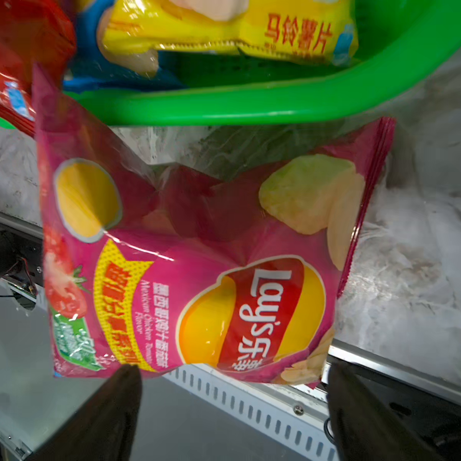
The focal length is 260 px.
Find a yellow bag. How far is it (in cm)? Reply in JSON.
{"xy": [302, 31], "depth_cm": 14.5}
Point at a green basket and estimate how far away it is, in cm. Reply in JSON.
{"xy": [245, 90], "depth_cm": 13.0}
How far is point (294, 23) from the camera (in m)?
0.14
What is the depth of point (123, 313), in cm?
13.4
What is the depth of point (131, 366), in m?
0.09
